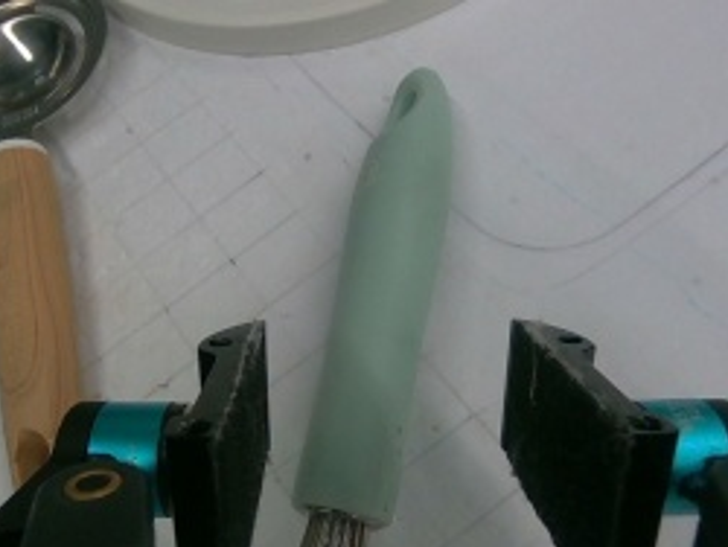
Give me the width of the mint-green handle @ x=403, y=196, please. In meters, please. Close to 0.023m.
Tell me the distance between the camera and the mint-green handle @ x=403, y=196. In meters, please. Looks like 0.160m.
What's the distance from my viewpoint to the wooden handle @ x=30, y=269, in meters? Somewhere near 0.176m.
